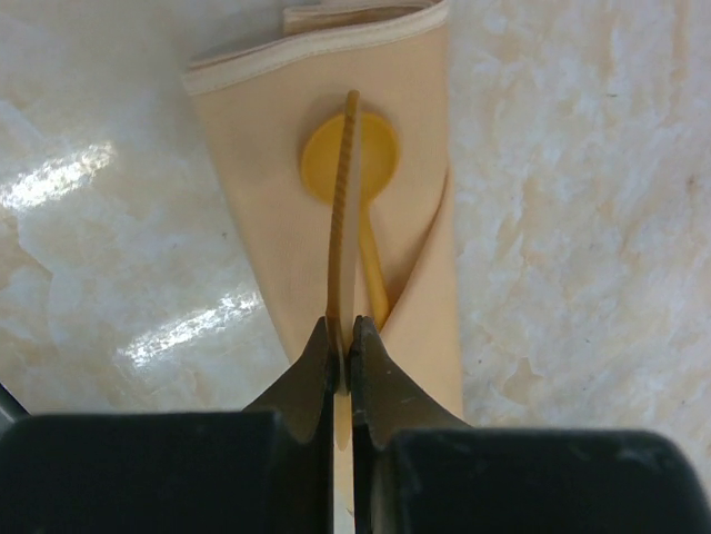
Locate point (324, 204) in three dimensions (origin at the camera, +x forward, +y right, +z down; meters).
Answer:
(0.218, -0.014, -0.028)

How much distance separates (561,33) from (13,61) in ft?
0.764

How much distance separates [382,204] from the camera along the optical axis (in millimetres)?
221

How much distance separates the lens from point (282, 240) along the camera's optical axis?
0.714ft

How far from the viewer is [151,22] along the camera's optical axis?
0.555 ft

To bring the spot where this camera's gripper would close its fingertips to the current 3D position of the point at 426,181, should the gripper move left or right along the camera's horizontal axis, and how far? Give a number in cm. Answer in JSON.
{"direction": "right", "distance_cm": 3.6}

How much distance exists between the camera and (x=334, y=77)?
0.199 meters

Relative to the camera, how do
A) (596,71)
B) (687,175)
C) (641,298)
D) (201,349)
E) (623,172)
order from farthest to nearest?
(641,298)
(687,175)
(623,172)
(596,71)
(201,349)

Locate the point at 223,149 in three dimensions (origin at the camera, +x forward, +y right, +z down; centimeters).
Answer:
(19.1, -5.3, -4.7)

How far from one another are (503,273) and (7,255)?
0.792 ft

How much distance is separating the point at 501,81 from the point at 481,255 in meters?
0.091

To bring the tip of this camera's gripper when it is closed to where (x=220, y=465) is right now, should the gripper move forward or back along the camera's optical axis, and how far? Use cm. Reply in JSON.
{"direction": "back", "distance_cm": 11.8}

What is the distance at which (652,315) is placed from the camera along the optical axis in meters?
0.352

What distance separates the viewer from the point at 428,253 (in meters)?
0.238

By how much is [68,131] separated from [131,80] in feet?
0.097

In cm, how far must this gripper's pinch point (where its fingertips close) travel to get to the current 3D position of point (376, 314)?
8.6

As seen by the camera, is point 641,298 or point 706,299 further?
point 706,299

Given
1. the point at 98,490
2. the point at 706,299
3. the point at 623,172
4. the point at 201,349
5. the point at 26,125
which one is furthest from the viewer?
the point at 706,299

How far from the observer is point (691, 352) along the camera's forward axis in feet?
1.284

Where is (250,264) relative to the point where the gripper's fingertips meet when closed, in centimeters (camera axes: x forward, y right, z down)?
(6.8, -4.5, -2.1)

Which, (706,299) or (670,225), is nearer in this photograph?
(670,225)

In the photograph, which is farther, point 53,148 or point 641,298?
point 641,298

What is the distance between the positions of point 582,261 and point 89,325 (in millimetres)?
276

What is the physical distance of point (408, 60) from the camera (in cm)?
20.6

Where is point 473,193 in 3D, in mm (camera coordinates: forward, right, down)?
(251, 61, -38)

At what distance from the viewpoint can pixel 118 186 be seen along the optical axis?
186mm

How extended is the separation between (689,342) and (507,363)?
18.4 cm
